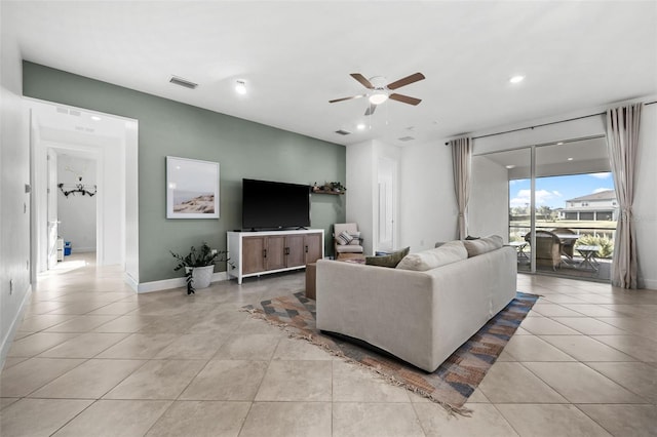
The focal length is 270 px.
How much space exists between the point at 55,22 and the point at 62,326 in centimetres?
288

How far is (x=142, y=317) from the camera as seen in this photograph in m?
2.95

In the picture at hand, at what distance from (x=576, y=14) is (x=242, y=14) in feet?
9.66

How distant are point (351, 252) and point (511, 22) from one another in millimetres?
4386

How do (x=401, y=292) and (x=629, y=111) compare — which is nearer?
(x=401, y=292)

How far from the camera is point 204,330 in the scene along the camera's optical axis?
103 inches

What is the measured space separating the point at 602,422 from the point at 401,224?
5779 mm

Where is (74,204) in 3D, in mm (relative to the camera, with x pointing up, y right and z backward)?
(404, -7404, -7969)

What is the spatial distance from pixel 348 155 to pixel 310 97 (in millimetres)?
2892

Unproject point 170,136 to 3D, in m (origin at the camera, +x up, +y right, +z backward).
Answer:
(1.26, -2.42, -4.21)

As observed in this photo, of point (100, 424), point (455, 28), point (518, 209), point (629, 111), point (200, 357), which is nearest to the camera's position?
point (100, 424)

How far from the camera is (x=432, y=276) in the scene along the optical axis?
181 cm

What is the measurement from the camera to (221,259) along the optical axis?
4707 mm

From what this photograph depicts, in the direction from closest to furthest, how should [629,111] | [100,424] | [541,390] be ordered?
[100,424]
[541,390]
[629,111]

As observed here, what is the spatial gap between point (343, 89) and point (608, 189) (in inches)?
185

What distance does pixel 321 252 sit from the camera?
5641 millimetres

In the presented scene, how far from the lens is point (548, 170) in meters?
5.12

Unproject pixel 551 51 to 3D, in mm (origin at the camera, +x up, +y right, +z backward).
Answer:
(1795, 2403, -2943)

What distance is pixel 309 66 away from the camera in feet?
10.6

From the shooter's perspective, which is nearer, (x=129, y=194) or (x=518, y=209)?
(x=129, y=194)

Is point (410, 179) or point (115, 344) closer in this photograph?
point (115, 344)

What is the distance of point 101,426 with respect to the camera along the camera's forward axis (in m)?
1.41

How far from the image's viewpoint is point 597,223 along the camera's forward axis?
15.3 feet
